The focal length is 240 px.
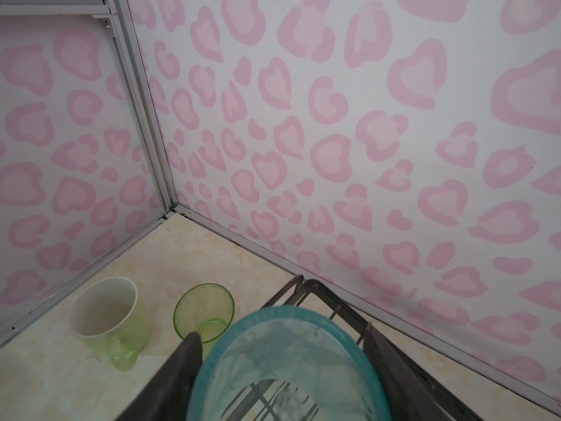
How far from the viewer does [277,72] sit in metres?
0.34

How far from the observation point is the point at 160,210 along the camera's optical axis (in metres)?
0.64

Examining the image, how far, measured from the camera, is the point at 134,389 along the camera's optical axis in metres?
0.34

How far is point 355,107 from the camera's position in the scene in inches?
12.24

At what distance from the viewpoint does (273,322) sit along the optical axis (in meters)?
0.08

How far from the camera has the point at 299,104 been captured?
34.4 centimetres

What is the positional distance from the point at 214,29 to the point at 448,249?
0.46 metres

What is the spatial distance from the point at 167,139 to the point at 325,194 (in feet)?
1.25

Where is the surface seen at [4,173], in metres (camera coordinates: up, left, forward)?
(0.053, 0.425, 0.359)

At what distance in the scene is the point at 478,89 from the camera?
0.25 metres

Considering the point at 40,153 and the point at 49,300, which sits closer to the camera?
the point at 40,153

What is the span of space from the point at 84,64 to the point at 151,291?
0.39m

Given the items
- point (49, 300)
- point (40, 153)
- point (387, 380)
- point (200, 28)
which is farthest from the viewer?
point (49, 300)

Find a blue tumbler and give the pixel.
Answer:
(287, 367)

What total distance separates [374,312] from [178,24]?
1.902 feet

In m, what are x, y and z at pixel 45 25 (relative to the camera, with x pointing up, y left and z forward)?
(0.252, 0.341, 0.342)

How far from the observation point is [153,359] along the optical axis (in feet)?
1.20

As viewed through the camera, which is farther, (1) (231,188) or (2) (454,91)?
(1) (231,188)
